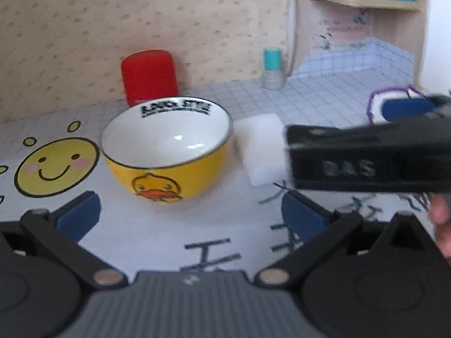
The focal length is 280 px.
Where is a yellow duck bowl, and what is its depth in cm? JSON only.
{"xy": [165, 148], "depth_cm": 29.1}
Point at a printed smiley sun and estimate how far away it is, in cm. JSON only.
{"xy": [54, 168], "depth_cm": 31.6}
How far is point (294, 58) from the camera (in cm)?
44.2
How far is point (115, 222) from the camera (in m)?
0.240
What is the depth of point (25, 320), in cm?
4.0
